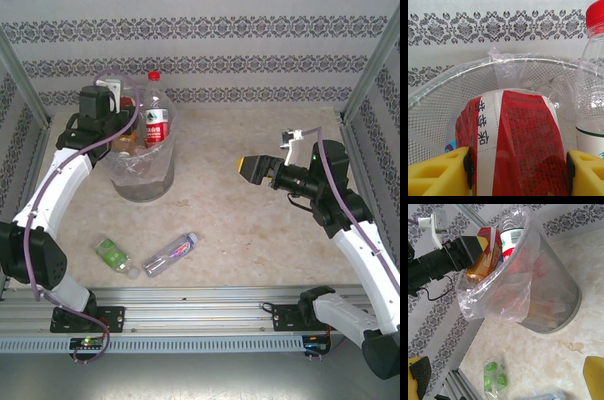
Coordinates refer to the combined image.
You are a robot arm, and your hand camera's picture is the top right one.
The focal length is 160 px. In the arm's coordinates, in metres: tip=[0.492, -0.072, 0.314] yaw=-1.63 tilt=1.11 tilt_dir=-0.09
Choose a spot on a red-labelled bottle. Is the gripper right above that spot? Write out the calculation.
Red-labelled bottle: at (521, 139)
Where the gripper would land: (520, 157)
Gap right in the image ≈ 0.000 m
Gap up in the image ≈ 0.005 m
Image right, in the arm's axes = (cos(yaw), sin(yaw)) = (cos(-1.63), sin(-1.63)) = (-0.059, -0.998)
Image up, in the arm's axes = (-sin(yaw), cos(yaw)) = (0.998, -0.059)
Move = gap right × image right + gap up × image up = 0.000 × (-0.059, -0.998) + 0.005 × (0.998, -0.059) = (0.005, 0.000) m
Goal = tip + move = (0.492, -0.072) + (0.005, 0.000) = (0.497, -0.072) m
Distance to move = √(0.005² + 0.000²) = 0.005 m
Lined up (within 0.02 m)? 0.005 < 0.02, so yes
